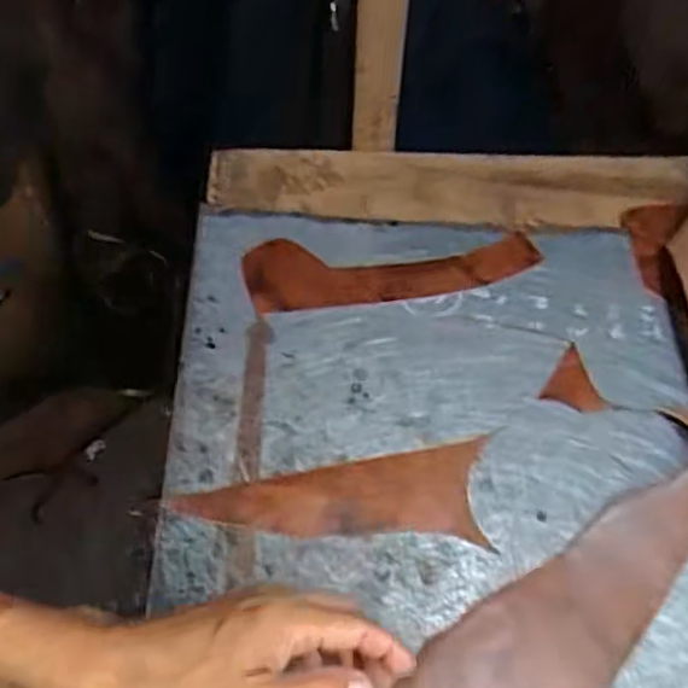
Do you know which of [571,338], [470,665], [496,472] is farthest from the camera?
[571,338]

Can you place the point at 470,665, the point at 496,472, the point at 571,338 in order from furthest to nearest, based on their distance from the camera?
1. the point at 571,338
2. the point at 496,472
3. the point at 470,665

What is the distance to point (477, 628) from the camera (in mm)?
432

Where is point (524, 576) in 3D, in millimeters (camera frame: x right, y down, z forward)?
(114, 146, 450)

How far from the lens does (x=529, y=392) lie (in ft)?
1.694

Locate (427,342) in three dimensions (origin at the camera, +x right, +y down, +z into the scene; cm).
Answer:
(6.3, -0.1, 53.4)

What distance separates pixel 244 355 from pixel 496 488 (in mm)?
200

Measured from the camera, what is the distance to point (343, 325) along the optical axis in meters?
0.537

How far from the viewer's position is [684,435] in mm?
502

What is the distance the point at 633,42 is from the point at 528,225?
3.384ft

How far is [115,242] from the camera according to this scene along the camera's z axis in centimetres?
136.9

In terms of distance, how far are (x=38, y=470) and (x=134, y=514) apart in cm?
21.1

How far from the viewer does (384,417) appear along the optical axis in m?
0.501

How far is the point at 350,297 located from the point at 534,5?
100.2cm

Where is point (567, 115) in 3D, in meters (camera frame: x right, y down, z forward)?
(0.469, -0.480, 1.500)

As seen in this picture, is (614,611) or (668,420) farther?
(668,420)

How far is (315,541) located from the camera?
45.2 cm

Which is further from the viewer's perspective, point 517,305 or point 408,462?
point 517,305

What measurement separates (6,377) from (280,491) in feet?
3.554

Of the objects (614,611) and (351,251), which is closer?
(614,611)

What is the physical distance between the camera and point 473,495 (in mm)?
474

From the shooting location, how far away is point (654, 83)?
1459 mm

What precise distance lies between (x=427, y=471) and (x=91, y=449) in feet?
3.603
